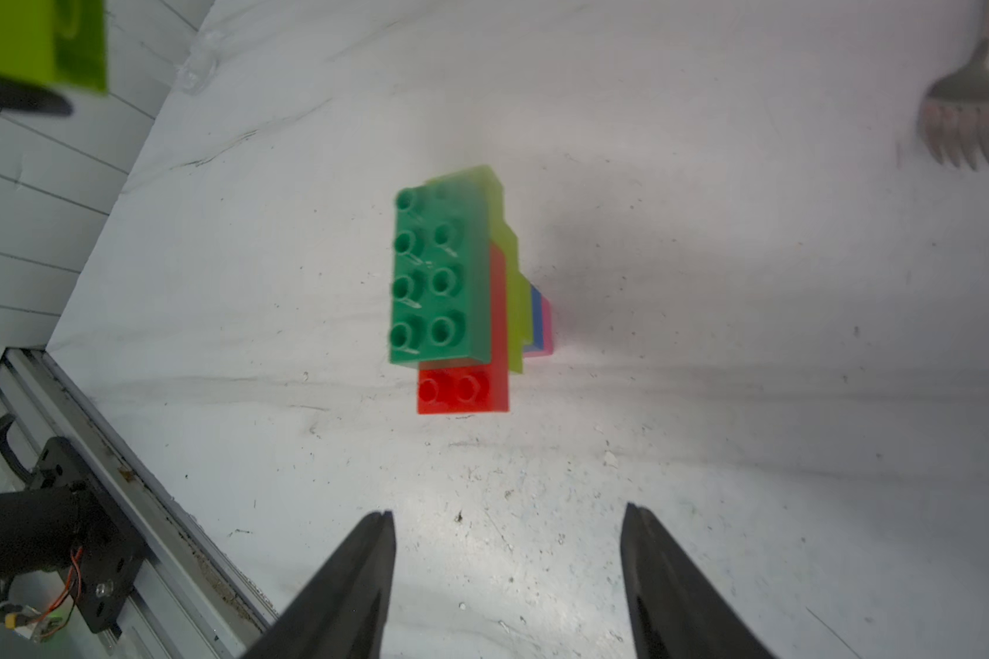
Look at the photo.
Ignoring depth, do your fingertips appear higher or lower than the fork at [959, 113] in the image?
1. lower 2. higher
1
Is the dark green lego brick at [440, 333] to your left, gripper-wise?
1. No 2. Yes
2
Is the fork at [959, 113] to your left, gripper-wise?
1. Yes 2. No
2
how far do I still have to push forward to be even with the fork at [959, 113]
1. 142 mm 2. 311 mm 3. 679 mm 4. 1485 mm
1
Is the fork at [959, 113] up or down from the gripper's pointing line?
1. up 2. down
1
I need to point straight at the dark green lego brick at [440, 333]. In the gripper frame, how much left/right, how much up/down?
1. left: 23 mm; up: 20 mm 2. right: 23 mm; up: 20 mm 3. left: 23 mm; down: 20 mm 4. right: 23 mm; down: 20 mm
1
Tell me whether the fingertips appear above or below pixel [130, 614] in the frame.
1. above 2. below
1
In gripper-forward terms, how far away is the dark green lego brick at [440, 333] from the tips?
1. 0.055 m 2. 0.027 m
1
